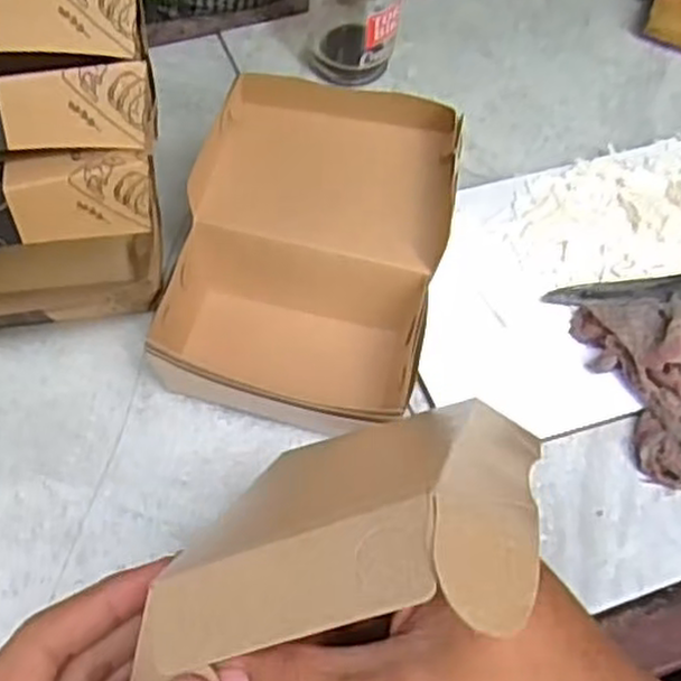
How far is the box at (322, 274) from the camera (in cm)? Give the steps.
Edges: (354, 89), (265, 417)
Actual size ~ 19.6 cm
Apparent size = sqrt((354 - 265)**2 + (417 - 89)**2) = 340 px
Focal length ~ 820 px
Distance from the camera = focal length * actual size / apparent size = 820 * 19.6 / 340 = 47.3 cm
